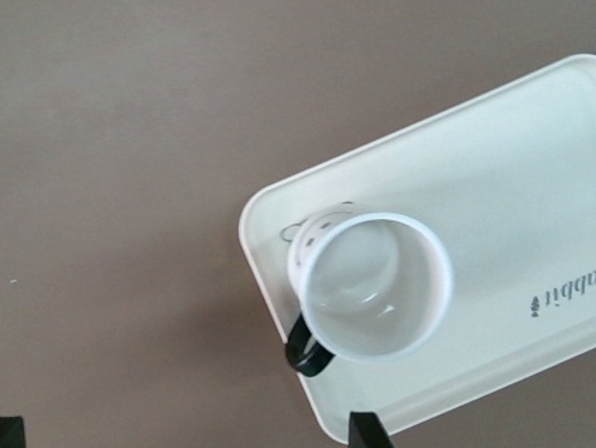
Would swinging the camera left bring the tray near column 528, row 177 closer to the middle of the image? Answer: no
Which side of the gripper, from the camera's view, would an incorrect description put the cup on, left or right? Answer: left
